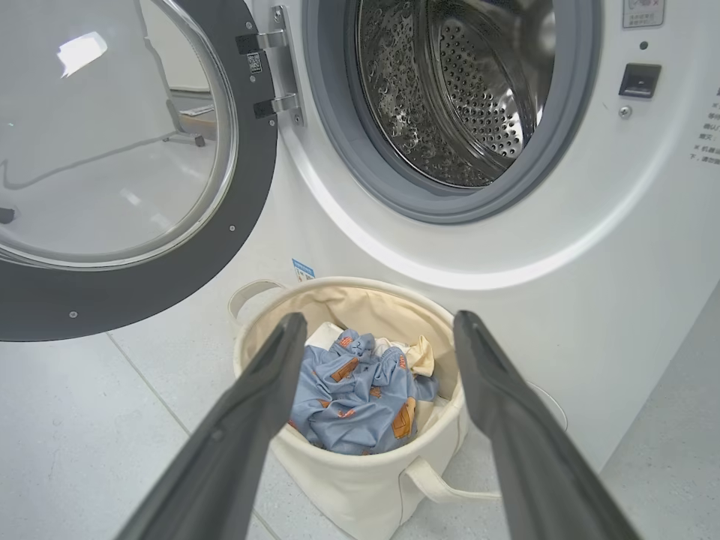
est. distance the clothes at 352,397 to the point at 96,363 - 65.6 centimetres.
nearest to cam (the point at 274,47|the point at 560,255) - The point at 560,255.
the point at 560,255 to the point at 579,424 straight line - 22.3 centimetres.
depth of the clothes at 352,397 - 40.9 centimetres.
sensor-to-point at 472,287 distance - 44.1 centimetres.
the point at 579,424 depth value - 42.5 centimetres.
